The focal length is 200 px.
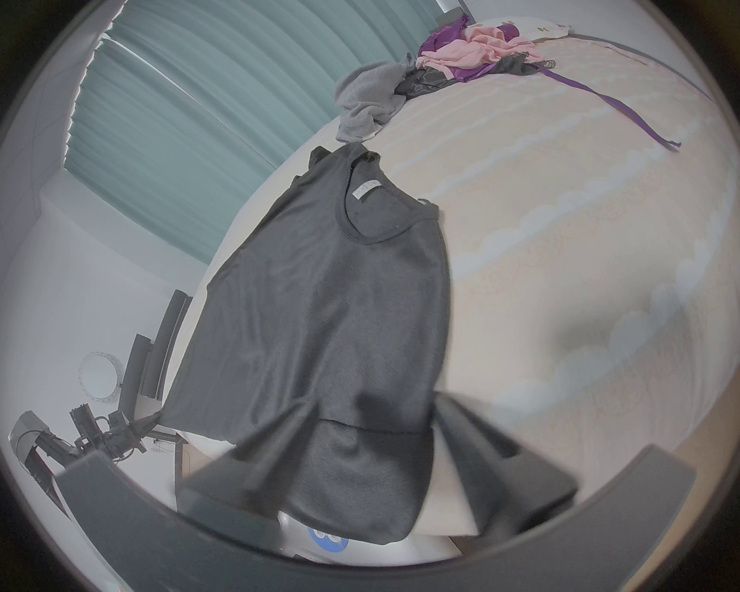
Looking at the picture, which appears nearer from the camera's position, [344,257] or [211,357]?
[344,257]

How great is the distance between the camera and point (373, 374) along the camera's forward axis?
10.7 centimetres

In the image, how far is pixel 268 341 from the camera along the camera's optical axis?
0.186 m

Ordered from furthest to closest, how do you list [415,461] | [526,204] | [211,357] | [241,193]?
[241,193]
[211,357]
[526,204]
[415,461]

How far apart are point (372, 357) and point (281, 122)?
1.769 m

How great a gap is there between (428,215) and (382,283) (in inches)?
2.36

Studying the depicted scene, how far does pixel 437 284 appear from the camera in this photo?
0.360 ft

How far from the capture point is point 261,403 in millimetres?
151

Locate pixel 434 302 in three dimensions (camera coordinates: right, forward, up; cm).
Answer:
(3.5, 10.5, -0.4)

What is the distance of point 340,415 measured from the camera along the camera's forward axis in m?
0.105

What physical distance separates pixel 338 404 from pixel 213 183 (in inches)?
86.01

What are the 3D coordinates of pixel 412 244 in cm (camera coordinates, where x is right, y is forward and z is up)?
(3.0, 13.5, 3.5)

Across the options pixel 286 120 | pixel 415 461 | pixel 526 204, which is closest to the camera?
pixel 415 461

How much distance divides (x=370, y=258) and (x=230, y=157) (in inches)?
76.07

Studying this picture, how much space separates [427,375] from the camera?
3.52 inches

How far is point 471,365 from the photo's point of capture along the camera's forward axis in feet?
0.273

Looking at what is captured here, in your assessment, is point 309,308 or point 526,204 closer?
point 526,204

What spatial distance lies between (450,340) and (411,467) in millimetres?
65

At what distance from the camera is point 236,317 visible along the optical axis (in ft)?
0.883

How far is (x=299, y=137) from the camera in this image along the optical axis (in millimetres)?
1231

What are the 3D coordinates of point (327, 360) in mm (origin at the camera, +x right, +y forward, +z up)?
(-28, 131, -44)

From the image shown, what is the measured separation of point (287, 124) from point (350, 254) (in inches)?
65.57
